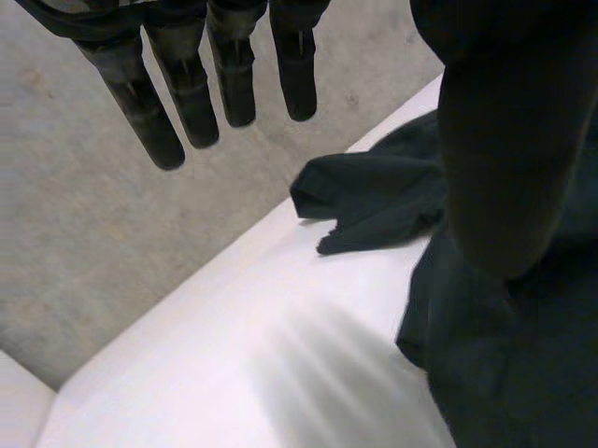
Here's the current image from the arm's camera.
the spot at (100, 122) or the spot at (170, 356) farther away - the spot at (100, 122)
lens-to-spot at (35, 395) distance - 567 millimeters
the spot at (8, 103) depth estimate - 552 millimeters
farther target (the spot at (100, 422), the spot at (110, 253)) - the spot at (110, 253)
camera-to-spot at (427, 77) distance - 837 millimeters
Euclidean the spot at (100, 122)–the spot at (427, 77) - 686 millimeters
